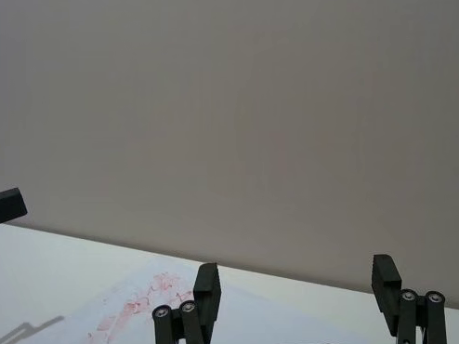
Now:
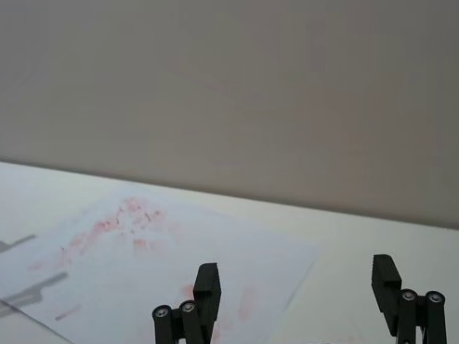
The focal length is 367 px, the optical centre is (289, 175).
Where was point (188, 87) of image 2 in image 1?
[227, 161]
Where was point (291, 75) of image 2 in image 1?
[335, 152]
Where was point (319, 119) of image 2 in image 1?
[363, 197]
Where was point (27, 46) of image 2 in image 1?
[73, 118]
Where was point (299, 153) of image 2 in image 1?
[341, 231]
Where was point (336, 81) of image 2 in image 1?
[383, 158]
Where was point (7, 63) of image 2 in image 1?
[53, 134]
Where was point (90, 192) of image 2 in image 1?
[121, 266]
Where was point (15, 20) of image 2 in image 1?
[65, 95]
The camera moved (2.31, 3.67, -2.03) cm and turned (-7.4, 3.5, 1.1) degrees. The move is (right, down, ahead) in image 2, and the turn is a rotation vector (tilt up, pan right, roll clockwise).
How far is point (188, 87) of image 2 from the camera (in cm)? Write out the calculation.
Same point in image 1: (227, 161)
Lens distortion: small
With the camera's turn undone = (227, 161) rotated by (7.4, -3.5, -1.1) degrees = (202, 114)
Parallax in y = 114 - 87 = 27 px
Pixels from centre = 114 - 175 = -61 px
Depth = (focal length * move down - pixels from centre * move ahead) / parallax = (367 * 3.67 - (-61) * (-2.03)) / 27 = (1346.89 - 123.83) / 27 = 1223.06 / 27 = 45.3 cm
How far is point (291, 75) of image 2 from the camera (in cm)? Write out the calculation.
Same point in image 1: (335, 152)
Lens distortion: small
With the camera's turn undone = (335, 152) rotated by (7.4, -3.5, -1.1) degrees = (312, 103)
Parallax in y = 103 - 75 = 28 px
Pixels from centre = 103 - 175 = -72 px
Depth = (focal length * move down - pixels from centre * move ahead) / parallax = (367 * 3.67 - (-72) * (-2.03)) / 28 = (1346.89 - 146.16) / 28 = 1200.73 / 28 = 42.9 cm
